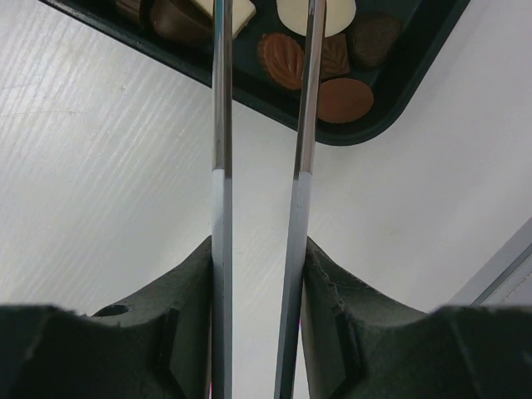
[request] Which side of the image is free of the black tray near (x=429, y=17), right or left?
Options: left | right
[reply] left
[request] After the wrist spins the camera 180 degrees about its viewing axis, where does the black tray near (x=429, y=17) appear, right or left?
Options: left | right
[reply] left
